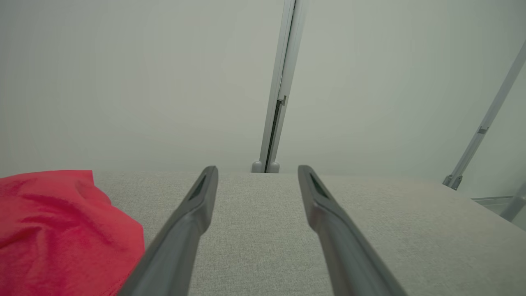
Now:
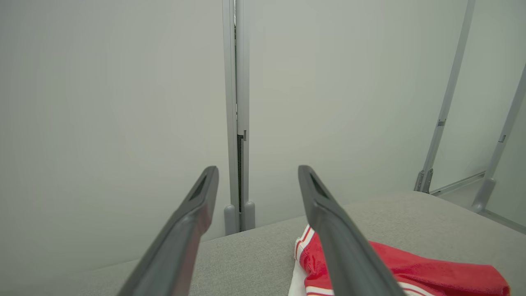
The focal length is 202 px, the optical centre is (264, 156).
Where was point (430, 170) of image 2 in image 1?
[459, 176]
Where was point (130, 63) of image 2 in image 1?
[204, 19]
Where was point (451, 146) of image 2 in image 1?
[487, 158]
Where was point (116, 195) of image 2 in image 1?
[172, 128]
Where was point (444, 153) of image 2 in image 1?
[478, 163]
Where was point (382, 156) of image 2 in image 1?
[411, 150]
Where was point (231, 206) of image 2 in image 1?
[258, 162]
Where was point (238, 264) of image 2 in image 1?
[263, 184]
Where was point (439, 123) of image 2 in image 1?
[480, 130]
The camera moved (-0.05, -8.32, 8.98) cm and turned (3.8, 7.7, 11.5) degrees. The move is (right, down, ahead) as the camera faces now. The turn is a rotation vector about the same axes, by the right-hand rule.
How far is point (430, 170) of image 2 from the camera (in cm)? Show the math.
Same point in image 1: (459, 176)
Lens distortion: too large to triangulate
Depth by eye ≈ 104.2 cm
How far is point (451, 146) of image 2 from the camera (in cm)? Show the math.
Same point in image 1: (487, 158)
Lens distortion: too large to triangulate
Depth by eye ≈ 107.0 cm
